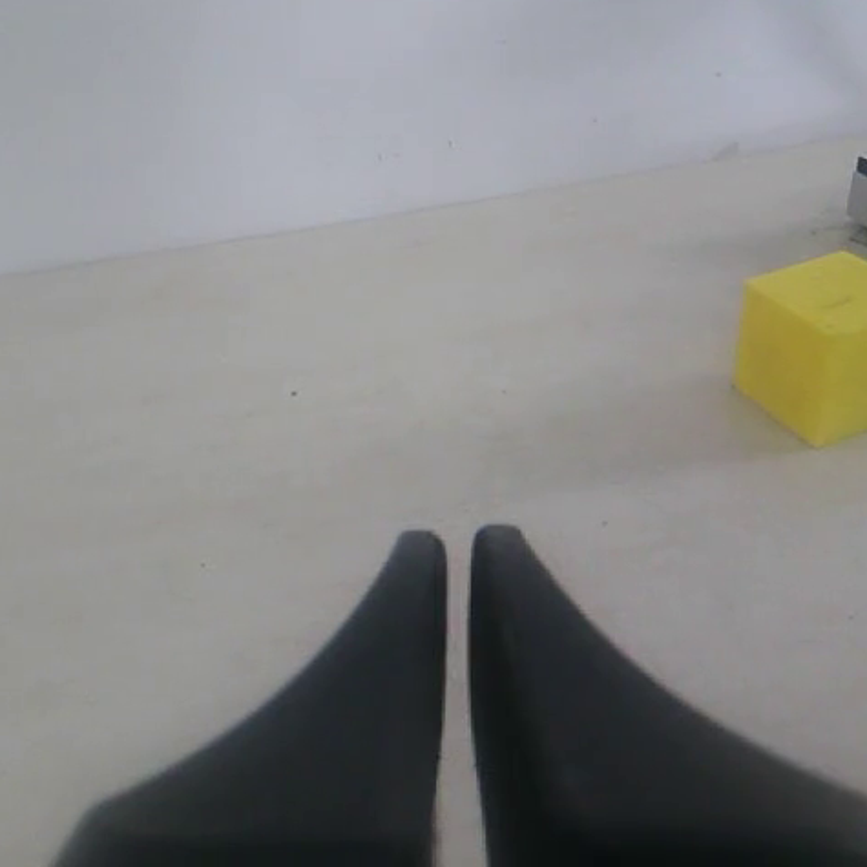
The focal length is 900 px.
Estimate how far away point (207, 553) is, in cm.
37.7
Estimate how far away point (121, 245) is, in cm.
63.8
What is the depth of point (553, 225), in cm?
62.4
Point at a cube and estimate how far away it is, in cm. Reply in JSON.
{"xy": [840, 344], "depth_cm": 37.6}
